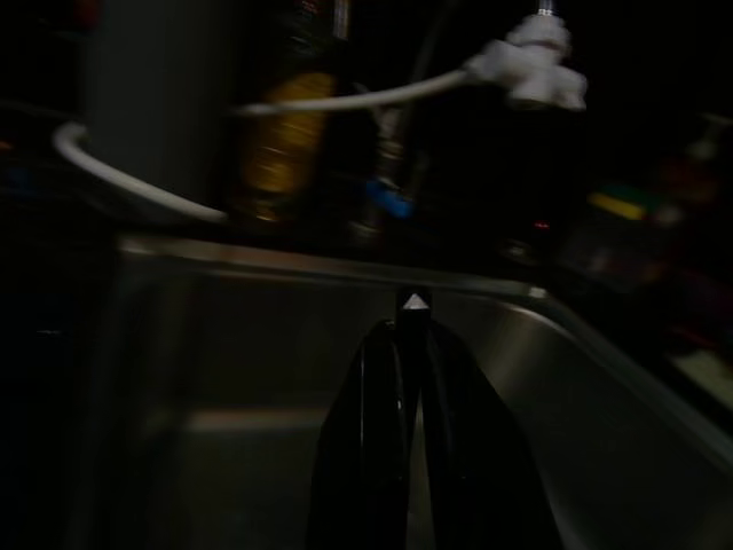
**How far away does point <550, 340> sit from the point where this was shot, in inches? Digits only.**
22.3

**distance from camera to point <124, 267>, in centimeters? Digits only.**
38.8

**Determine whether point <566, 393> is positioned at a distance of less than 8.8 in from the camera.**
no

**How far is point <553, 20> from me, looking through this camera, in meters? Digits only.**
0.345

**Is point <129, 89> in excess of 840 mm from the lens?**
no

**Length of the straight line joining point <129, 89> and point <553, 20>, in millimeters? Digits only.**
333

